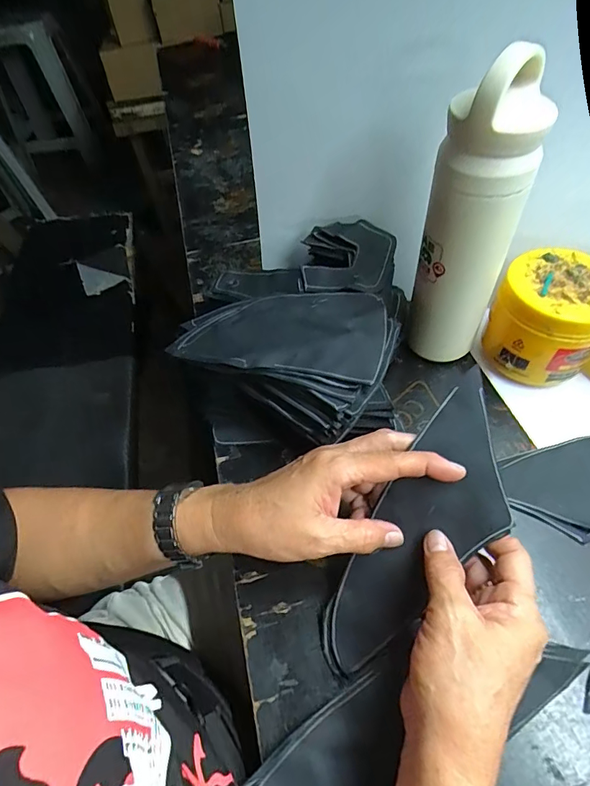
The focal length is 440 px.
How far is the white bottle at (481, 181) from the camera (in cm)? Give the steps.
Edge pixels: (528, 42), (416, 355)
Physical span ≈ 25.9 cm
Span in pixels = √((528 - 416)² + (355 - 42)²) = 332 px
Distance from the camera = focal length · physical span / span in pixels = 440 · 25.9 / 332 = 34.3 cm
